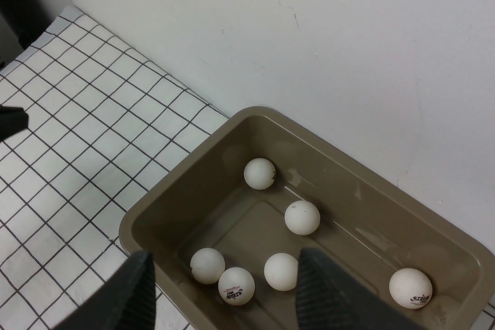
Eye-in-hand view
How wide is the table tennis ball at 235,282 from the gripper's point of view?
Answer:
3.9 cm.
